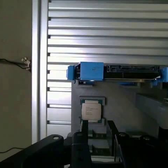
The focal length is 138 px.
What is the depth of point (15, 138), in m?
1.185
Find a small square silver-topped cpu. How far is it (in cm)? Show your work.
Pixel: (91, 111)
Edge pixels: (81, 112), (101, 112)
Span in the image = 101 - 81 = 20 px
Actual span ≈ 4.2 cm
Depth = focal length * actual span / span in the image = 138 * 4.2 / 20 = 29.0 cm
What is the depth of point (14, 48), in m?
1.151
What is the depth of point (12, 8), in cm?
113.7
